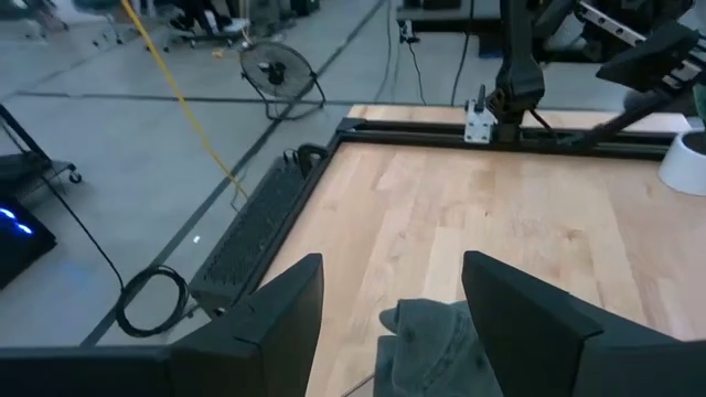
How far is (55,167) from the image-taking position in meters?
2.46

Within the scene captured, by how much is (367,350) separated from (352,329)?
0.04m

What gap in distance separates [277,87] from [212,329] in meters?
2.97

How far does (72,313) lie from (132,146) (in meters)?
1.59

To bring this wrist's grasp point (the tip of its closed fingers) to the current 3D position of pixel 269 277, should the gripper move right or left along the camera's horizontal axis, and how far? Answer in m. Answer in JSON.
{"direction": "left", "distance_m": 0.151}

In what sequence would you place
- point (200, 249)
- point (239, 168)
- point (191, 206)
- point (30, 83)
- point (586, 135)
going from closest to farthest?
1. point (586, 135)
2. point (200, 249)
3. point (191, 206)
4. point (239, 168)
5. point (30, 83)

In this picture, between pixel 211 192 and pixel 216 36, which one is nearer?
pixel 211 192

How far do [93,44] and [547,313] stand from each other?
677.6cm

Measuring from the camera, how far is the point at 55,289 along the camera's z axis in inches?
71.11

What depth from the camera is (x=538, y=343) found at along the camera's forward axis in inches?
2.69

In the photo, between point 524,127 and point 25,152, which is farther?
point 25,152

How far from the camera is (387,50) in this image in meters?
3.78

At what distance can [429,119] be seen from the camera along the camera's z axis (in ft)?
2.88

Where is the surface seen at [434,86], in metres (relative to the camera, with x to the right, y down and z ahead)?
(0.665, -0.987, 3.035)

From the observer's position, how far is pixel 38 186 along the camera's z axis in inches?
92.94

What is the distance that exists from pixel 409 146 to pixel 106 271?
183.7 centimetres

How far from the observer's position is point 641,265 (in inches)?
20.17

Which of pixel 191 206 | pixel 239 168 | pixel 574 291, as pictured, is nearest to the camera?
pixel 574 291

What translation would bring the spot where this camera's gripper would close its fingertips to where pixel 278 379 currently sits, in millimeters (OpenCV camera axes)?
(-25, 14, -43)

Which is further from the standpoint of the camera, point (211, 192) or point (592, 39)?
point (211, 192)

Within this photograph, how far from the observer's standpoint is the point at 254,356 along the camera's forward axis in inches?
2.18

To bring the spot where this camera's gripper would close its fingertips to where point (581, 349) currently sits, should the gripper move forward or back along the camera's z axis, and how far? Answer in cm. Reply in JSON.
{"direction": "back", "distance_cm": 5.3}

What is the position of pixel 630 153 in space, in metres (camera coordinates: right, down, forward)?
(0.529, -0.094, 0.681)

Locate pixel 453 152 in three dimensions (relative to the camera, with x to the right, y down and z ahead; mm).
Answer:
(212, -108, 772)

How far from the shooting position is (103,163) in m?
2.70

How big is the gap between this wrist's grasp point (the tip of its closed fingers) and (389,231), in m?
0.52

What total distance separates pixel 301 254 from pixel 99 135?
10.927ft
